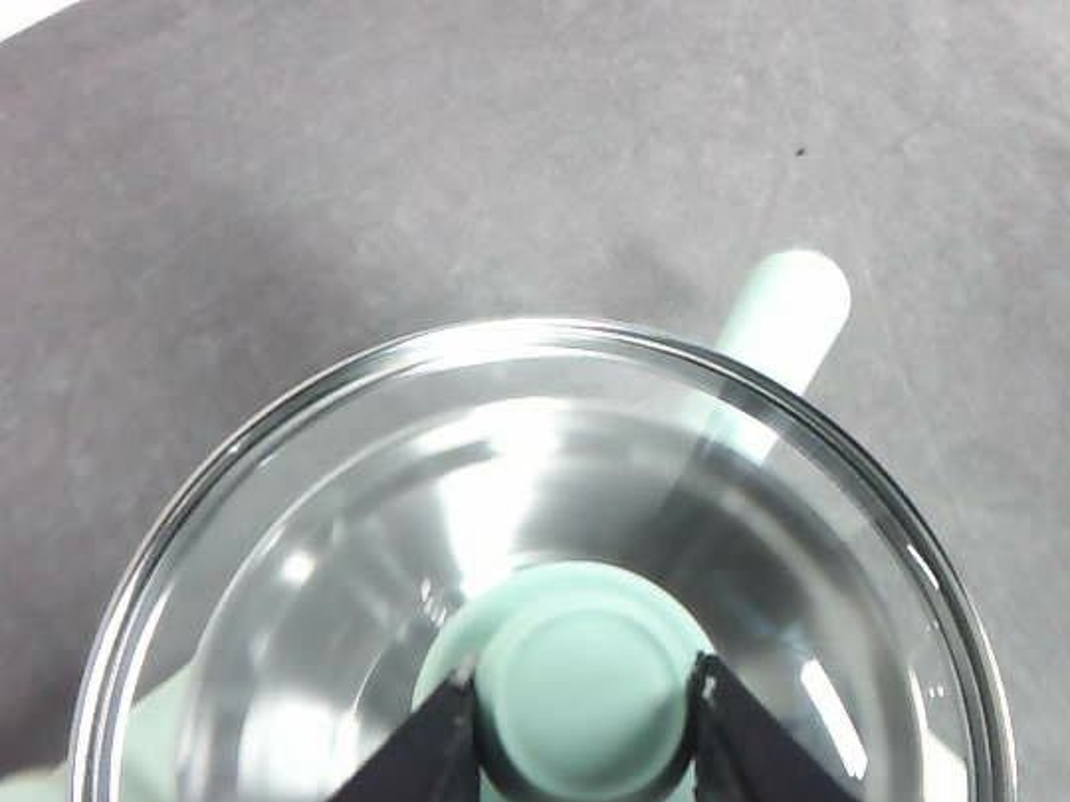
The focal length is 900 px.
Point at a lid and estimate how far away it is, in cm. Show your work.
Position in the image: (339, 545)
Opposite edges: (102, 632), (979, 632)
Apparent size = 979 − 102 = 877 px
True size ≈ 15.2 cm
Distance from the camera = focal length × true size ÷ apparent size = 900 × 15.2 ÷ 877 = 15.6 cm
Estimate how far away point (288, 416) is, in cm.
16.4
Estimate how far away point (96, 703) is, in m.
0.147
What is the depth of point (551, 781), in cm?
10.7
